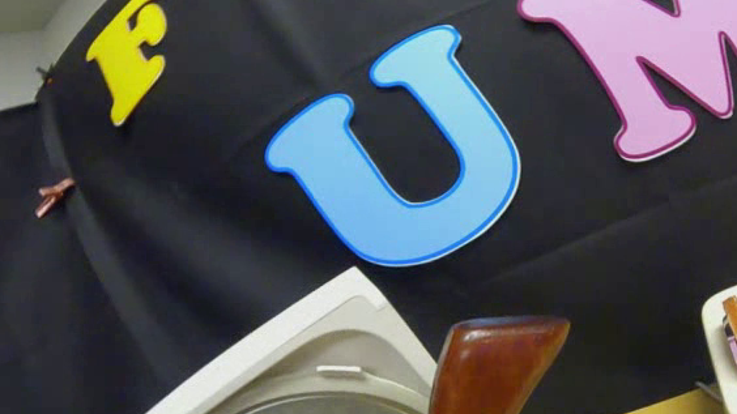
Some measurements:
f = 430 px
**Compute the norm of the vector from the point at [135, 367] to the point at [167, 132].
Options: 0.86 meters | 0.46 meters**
0.46 meters

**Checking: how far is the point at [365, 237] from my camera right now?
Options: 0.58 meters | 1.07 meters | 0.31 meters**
0.58 meters

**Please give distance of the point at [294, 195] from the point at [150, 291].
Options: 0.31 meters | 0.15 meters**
0.31 meters

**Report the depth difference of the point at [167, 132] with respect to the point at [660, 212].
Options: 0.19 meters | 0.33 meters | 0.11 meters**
0.19 meters

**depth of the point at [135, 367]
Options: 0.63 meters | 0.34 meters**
0.63 meters

